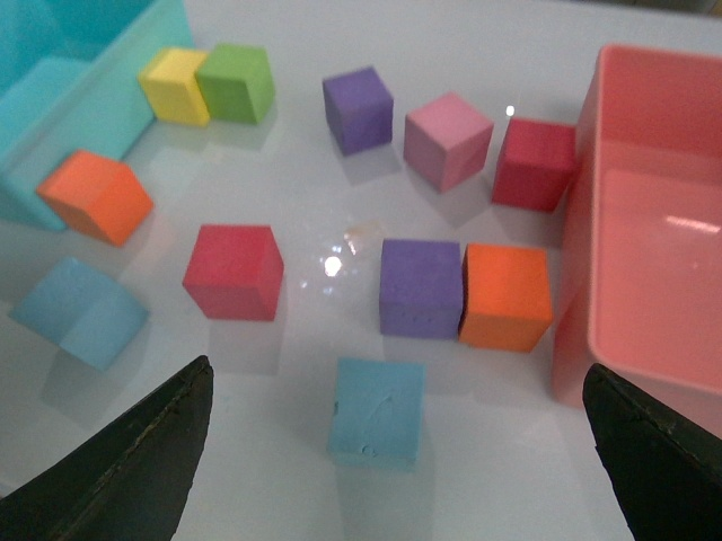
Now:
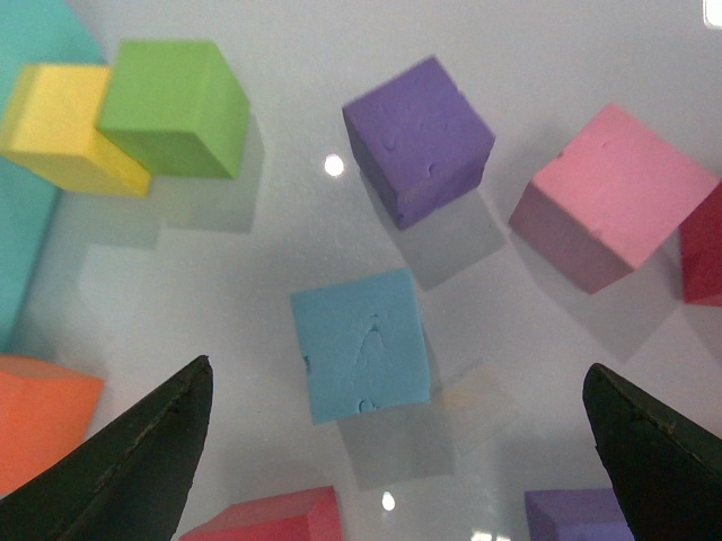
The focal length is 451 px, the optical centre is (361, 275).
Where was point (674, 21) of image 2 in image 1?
[502, 37]
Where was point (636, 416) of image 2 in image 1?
on the gripper
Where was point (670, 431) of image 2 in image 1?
on the gripper
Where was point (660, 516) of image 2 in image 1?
on the gripper
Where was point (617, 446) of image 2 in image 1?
on the gripper
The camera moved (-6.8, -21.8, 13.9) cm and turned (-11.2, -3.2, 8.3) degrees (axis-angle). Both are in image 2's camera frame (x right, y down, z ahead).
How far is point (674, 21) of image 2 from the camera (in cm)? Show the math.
Match in image 1: (502, 37)
Lens distortion: small
With the camera's turn undone = (502, 37) rotated by (11.2, 3.2, -8.3) degrees = (504, -121)
Parallax in x = 504 - 674 = -170 px
Pixels from centre = 504 - 361 = 143 px
Depth = (focal length × move right - pixels from centre × move ahead) / parallax = (451 × (-6.8) - 143 × 13.9) / (-170) = (-3066.8 - 1987.7) / (-170) = -5054.5 / (-170) = 29.7 cm
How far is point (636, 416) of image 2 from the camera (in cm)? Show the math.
Match in image 1: it moves with the camera, so can't triangulate
Depth by eye ≈ 8.2 cm
